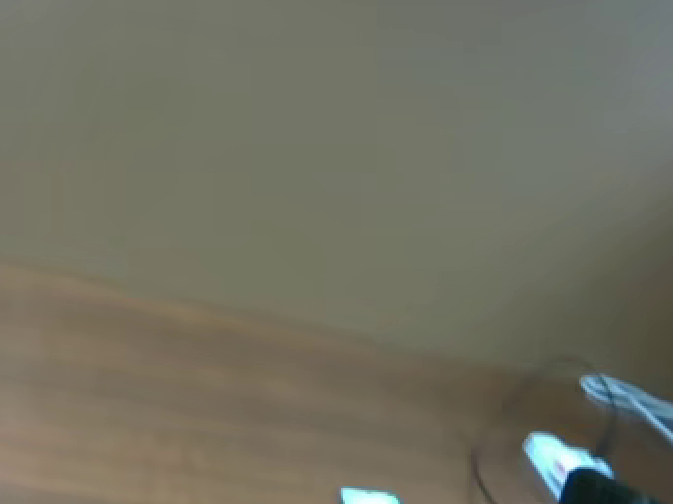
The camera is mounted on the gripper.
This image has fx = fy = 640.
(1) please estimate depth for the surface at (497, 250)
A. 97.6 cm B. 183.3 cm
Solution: A
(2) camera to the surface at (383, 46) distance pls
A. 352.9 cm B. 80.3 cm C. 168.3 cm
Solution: B
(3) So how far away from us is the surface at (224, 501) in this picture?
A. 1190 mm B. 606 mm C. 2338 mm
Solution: B
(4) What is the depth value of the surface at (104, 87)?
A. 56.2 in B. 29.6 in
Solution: B
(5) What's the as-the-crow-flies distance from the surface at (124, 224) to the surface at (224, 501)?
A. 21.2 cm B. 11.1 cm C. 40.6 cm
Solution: C
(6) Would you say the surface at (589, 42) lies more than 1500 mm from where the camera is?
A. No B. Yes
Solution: A
